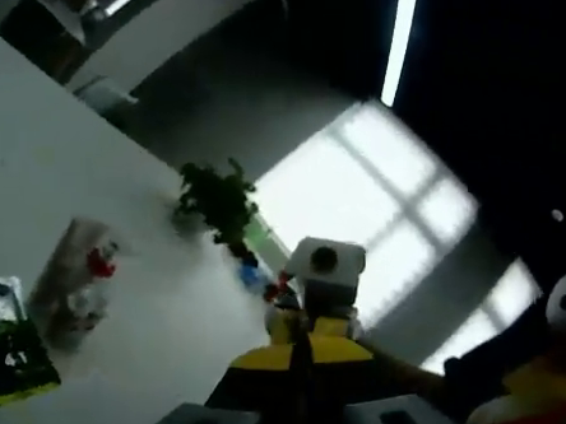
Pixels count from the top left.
does the potted plant at pixel x=214, y=203 exceed 2 metres in distance from the camera
True or false?
False
does the surface at x=153, y=298 exceed 0.24 metres in distance from the camera
True or false?
True
does the surface at x=230, y=82 exceed 5.9 metres in distance from the camera
True or false?
False
does the surface at x=472, y=232 exceed 1 metre in distance from the camera
True or false?
True
does the surface at x=98, y=133 exceed 0.4 metres in distance from the camera
True or false?
True
does the surface at x=191, y=65 exceed 2 metres in distance from the camera
True or false?
True
Does the surface at x=261, y=308 sit beyond the 3 metres mark from the camera? True or false?
False
